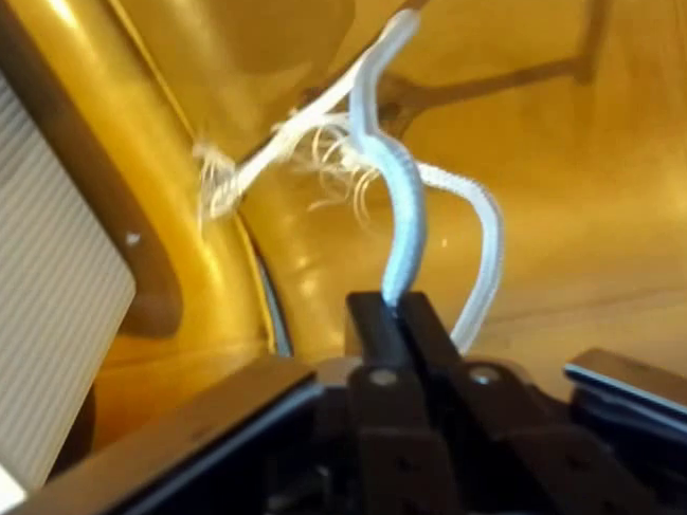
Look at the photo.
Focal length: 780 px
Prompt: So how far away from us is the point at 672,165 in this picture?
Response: 34.9 cm.

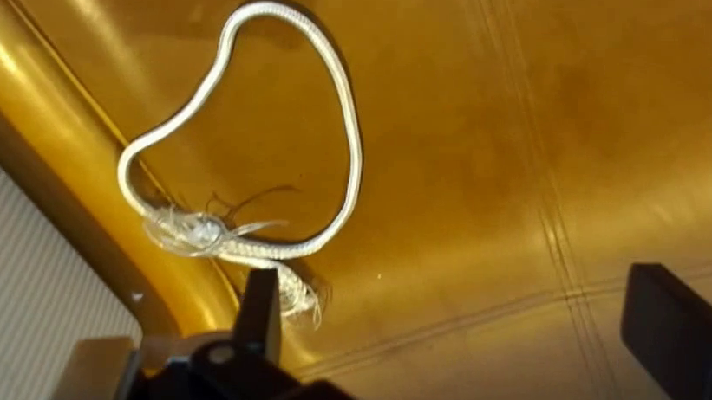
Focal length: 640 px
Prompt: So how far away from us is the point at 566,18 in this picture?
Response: 32.7 cm.

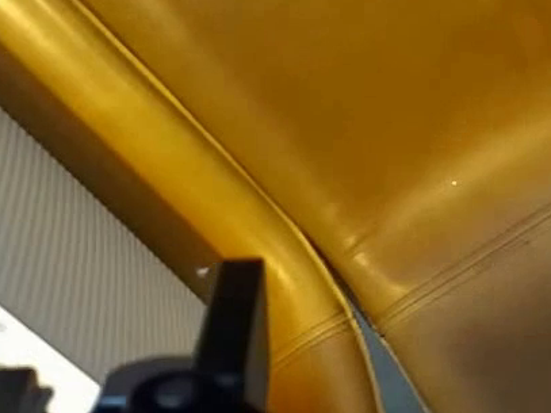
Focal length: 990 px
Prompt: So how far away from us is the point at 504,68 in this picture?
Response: 57.1 cm.

